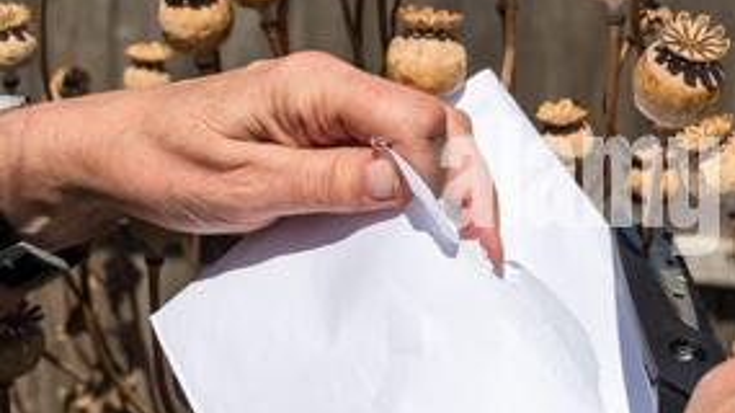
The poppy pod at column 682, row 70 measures 24 millimeters across.
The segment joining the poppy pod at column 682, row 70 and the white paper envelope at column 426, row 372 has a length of 115 millimeters.
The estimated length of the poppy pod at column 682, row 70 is 35 millimeters.
